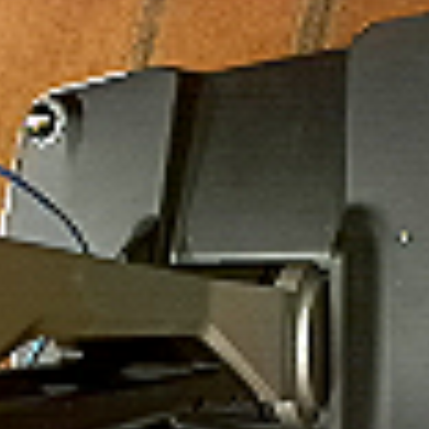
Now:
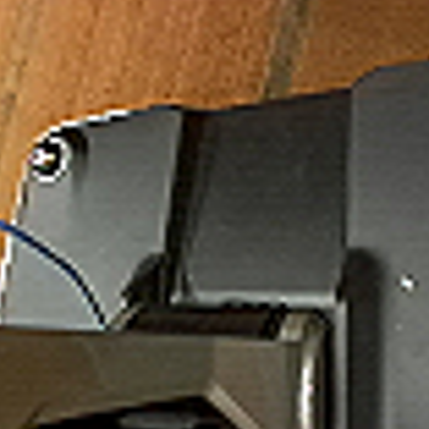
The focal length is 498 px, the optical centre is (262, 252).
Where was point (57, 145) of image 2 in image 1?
[52, 109]
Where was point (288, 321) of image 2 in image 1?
[284, 273]
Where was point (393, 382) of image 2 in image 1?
[390, 335]
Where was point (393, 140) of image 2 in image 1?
[391, 95]
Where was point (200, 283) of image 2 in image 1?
[199, 244]
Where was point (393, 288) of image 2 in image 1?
[391, 244]
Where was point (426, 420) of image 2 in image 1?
[423, 371]
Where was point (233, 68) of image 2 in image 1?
[229, 34]
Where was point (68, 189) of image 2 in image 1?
[63, 152]
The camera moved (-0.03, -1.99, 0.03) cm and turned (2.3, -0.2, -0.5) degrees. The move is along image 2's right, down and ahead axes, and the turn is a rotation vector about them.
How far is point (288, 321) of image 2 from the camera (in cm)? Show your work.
Same point in image 1: (284, 273)
Lens distortion: small
Without the rotation = (284, 273) rotated by (-2.3, 0.2, 0.5) degrees = (286, 293)
Parallax in y = 293 - 321 = -28 px
Pixels from centre = 293 - 252 = 41 px
Depth = (focal length · move down - pixels from centre · move ahead) / parallax = (498 · (-1.99) - 41 · 0.03) / (-28) = (-991.02 - 1.23) / (-28) = -992.25 / (-28) = 35.4 cm
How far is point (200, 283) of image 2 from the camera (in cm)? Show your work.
Same point in image 1: (199, 244)
Lens distortion: small
Without the rotation = (199, 244) rotated by (-2.3, 0.2, 0.5) degrees = (201, 263)
Parallax in y = 263 - 283 = -20 px
Pixels from centre = 263 - 252 = 11 px
Depth = (focal length · move down - pixels from centre · move ahead) / parallax = (498 · (-1.99) - 11 · 0.03) / (-20) = (-991.02 - 0.33) / (-20) = -991.35 / (-20) = 49.6 cm
